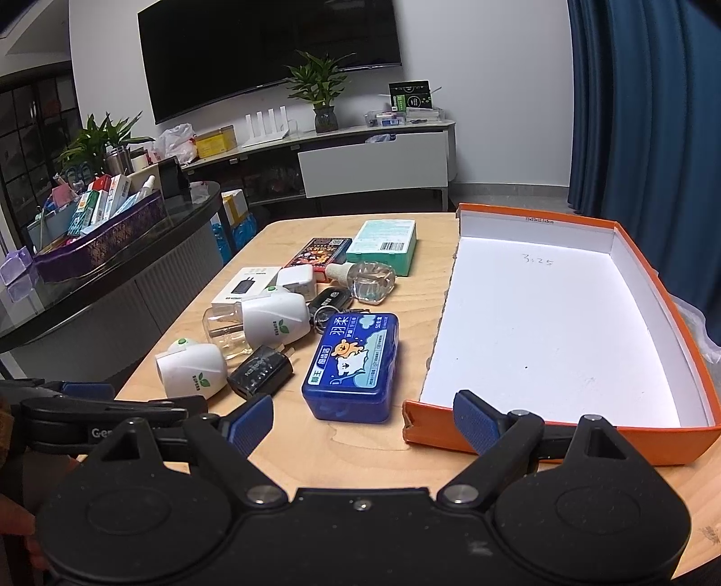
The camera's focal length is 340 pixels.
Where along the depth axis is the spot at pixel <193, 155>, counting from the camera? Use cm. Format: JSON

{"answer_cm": 142.4}

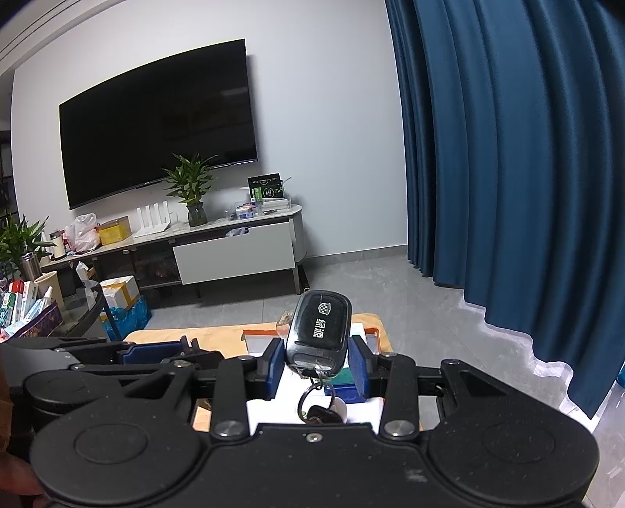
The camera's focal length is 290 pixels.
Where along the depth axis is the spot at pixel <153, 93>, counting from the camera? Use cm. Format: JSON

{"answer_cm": 134.6}

